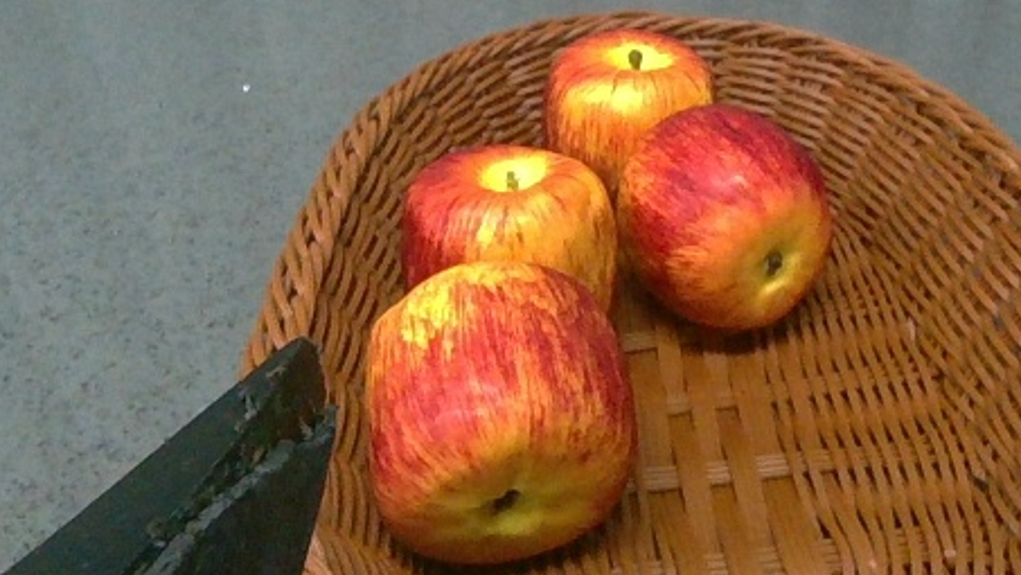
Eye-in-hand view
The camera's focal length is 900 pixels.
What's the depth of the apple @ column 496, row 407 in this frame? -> 20 cm.
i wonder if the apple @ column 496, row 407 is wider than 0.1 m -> No.
